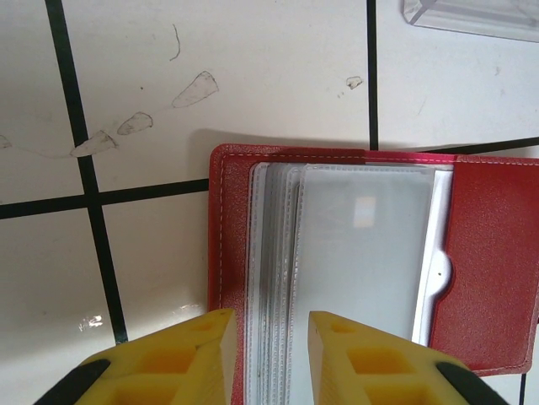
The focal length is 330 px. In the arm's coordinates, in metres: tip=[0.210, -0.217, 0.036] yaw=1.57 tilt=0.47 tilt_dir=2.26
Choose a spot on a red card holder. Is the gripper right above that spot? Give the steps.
Red card holder: at (485, 316)
Going straight down, the gripper lands at: (249, 294)
Gap right in the image: about 0.112 m
Gap up in the image: about -0.027 m
Image right, in the arm's axes = (cos(yaw), sin(yaw)) = (cos(1.57), sin(1.57)) = (0.001, 1.000)
Image up, in the arm's axes = (-sin(yaw), cos(yaw)) = (-1.000, 0.001)
Move = gap right * image right + gap up * image up = 0.112 * (0.001, 1.000) + (-0.027) * (-1.000, 0.001) = (0.027, 0.112) m
New position = tip + move = (0.210, -0.217) + (0.027, 0.112) = (0.237, -0.105) m
Length of the move = sqrt(0.027^2 + 0.112^2) = 0.115 m
Lined up (within 0.02 m)? 0.115 >= 0.02, so no
